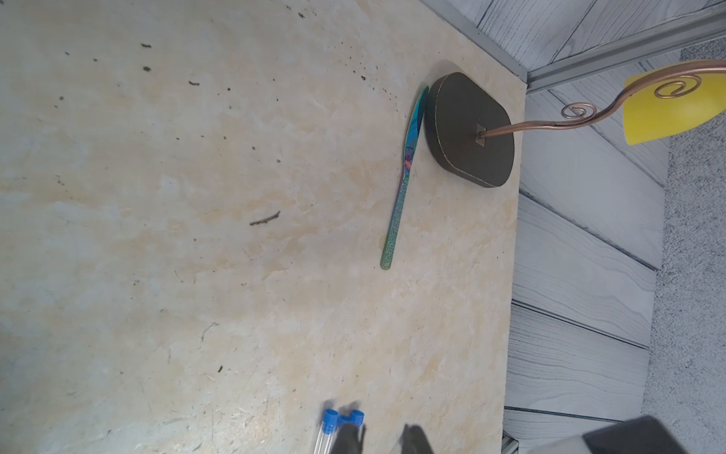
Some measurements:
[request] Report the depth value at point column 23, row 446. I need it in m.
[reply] approx. 0.181m
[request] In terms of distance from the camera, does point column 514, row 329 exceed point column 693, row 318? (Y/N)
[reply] Y
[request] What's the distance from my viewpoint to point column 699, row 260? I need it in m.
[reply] approx. 0.467m
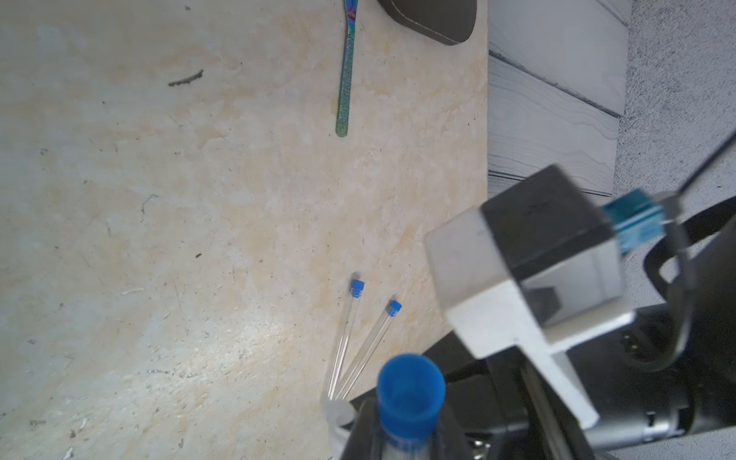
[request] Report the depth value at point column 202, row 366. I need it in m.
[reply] approx. 0.309m
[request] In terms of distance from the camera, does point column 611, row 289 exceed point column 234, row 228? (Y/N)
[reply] N
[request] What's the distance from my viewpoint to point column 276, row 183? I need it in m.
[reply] approx. 0.333m
